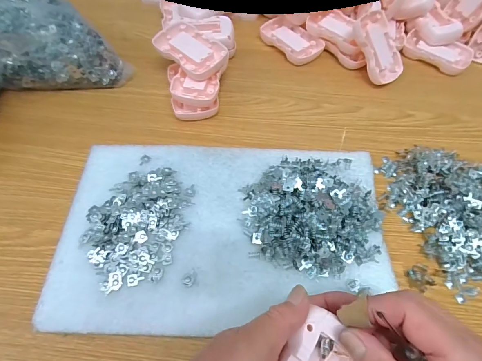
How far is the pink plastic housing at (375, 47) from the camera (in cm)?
40.7
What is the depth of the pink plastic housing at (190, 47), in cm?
38.0
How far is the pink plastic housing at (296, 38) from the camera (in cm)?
44.5
